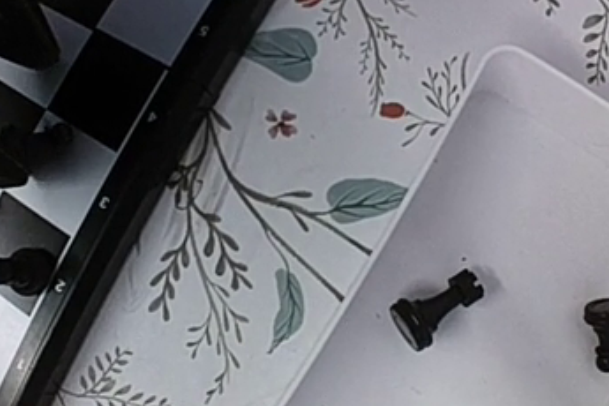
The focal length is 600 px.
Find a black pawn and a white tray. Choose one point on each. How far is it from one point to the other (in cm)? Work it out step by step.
Black pawn: pixel (417, 320), depth ≈ 17.3 cm
White tray: pixel (546, 193), depth ≈ 19.1 cm
Gap in the image plane ≈ 5.9 cm
Depth gap = 19.1 − 17.3 = 1.8 cm
Total distance = √(gap in the image plane² + depth gap²) = √(5.9² + 1.8²) = 6.2 cm
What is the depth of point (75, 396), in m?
0.189
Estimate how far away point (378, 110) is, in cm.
20.2
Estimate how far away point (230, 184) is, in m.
0.201
